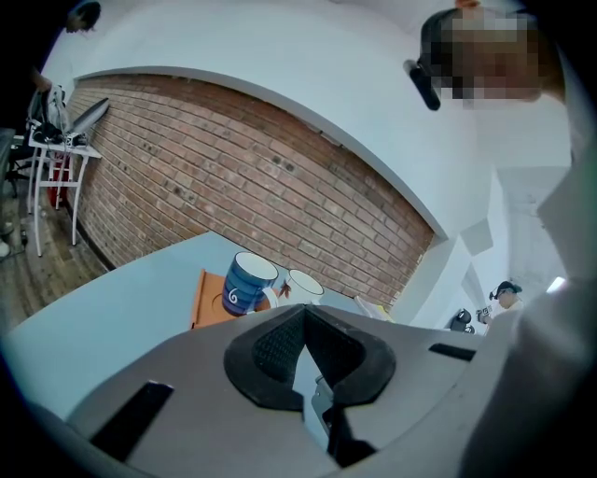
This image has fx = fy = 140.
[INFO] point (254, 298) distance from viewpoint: 18.9 centimeters
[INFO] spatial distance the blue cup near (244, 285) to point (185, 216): 65.1 centimeters
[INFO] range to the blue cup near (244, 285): 18.0 centimeters
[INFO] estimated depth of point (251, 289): 18.2 centimeters
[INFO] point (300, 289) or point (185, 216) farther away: point (185, 216)
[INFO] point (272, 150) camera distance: 57.6 centimeters
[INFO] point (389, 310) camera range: 85.4 centimeters
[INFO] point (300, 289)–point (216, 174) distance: 63.8 centimeters
